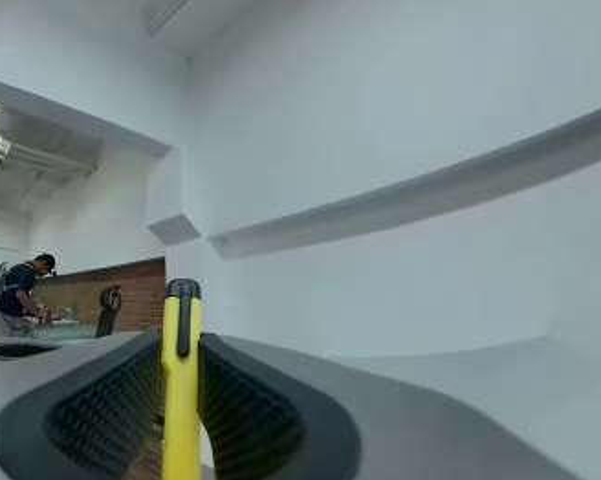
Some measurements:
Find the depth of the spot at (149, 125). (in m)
1.633

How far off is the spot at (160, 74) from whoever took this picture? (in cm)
177.8

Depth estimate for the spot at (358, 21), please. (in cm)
137.9

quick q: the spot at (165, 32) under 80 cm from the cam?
no

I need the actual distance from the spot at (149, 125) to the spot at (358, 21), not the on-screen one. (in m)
1.533

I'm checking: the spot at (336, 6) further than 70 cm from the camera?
yes

